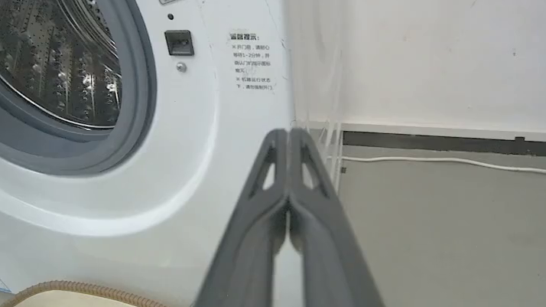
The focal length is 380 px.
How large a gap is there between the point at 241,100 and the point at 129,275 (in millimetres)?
342

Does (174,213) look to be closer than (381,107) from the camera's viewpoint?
Yes

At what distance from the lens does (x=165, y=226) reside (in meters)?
0.429

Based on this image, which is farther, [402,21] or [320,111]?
[402,21]

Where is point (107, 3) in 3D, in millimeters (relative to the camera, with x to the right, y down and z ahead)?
(-136, -123, 296)

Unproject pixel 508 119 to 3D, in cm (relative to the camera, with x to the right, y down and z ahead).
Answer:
(51.3, -7.5, 79.9)

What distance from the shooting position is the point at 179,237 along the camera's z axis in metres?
0.435

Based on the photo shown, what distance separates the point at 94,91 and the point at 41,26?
114 mm

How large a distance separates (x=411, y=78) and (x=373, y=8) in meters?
0.178

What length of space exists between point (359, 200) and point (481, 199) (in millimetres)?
247

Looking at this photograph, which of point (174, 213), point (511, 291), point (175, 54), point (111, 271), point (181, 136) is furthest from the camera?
point (511, 291)

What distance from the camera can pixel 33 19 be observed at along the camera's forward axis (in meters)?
0.496

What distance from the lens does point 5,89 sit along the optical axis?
0.511m

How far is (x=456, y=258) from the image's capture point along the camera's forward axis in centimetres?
67.3

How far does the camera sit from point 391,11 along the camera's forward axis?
0.728 m

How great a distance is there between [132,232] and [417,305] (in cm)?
45.4

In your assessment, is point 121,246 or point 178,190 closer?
point 178,190

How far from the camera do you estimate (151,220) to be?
17.27 inches

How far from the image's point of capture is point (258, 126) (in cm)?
31.3

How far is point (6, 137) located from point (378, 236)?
0.625 m

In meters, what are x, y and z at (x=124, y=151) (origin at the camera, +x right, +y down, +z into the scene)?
(-0.158, -0.003, 0.401)

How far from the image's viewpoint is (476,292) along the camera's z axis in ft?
2.033

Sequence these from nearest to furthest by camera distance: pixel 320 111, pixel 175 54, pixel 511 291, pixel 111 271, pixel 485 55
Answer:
pixel 175 54
pixel 320 111
pixel 111 271
pixel 511 291
pixel 485 55
